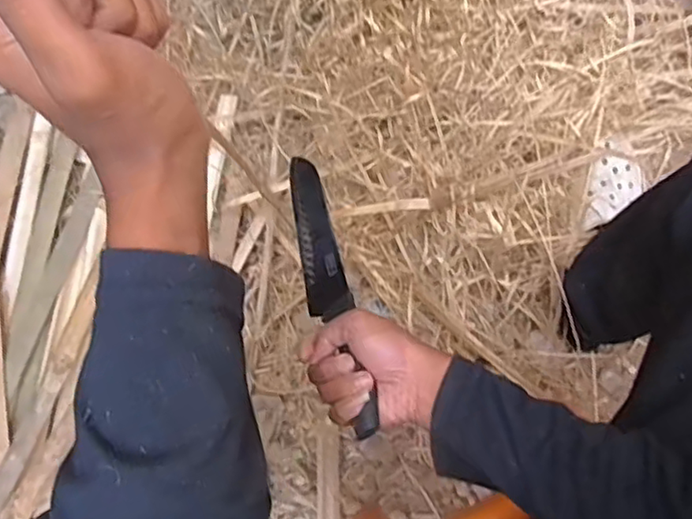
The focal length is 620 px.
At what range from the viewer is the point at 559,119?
703 millimetres

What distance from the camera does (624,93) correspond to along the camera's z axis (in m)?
0.731

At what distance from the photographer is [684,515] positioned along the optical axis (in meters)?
0.362

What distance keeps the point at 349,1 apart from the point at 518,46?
0.200 metres

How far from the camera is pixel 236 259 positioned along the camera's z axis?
78.2cm

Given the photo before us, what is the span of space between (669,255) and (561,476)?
7.86 inches

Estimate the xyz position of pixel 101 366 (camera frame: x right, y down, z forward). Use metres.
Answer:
(-0.099, 0.043, 0.250)

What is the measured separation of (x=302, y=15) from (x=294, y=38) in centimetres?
2.7

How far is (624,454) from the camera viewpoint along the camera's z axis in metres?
0.391

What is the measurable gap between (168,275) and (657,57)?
0.743m

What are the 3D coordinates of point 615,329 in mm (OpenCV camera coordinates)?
(277, 72, 646)

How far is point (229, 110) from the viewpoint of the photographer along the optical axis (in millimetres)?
773

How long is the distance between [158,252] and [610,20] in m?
0.662

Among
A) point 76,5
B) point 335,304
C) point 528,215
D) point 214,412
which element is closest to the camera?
point 76,5

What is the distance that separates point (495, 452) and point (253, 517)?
212 millimetres

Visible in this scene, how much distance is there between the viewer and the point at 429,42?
71.1 centimetres

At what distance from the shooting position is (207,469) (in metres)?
0.250

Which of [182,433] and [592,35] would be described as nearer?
[182,433]

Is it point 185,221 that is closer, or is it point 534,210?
point 185,221

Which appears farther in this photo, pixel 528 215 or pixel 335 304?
pixel 528 215

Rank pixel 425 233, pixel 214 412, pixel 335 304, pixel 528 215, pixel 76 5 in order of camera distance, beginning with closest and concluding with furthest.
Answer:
pixel 76 5 < pixel 214 412 < pixel 335 304 < pixel 528 215 < pixel 425 233

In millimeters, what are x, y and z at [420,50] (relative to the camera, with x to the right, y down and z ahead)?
(85, -239, 711)

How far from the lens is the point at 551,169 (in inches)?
27.61
